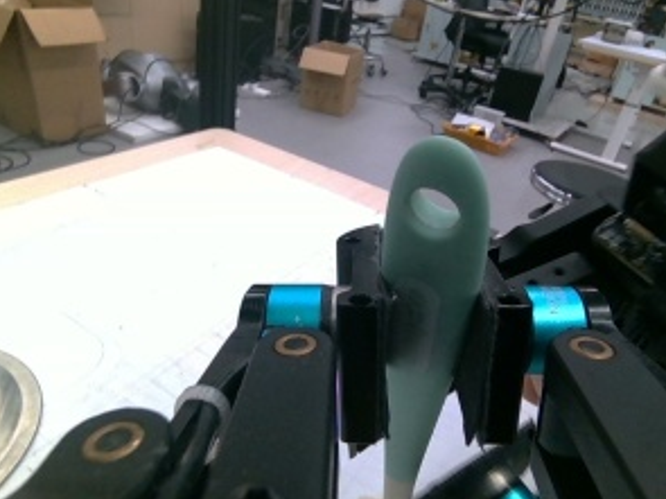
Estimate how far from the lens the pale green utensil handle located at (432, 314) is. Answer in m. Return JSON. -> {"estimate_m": 0.09}
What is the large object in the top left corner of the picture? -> An open cardboard box
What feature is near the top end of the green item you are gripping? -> An oval hole
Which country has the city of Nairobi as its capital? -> Nairobi is the capital of Kenya.
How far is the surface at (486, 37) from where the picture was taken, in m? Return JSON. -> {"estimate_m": 3.49}
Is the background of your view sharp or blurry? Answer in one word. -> Blurry
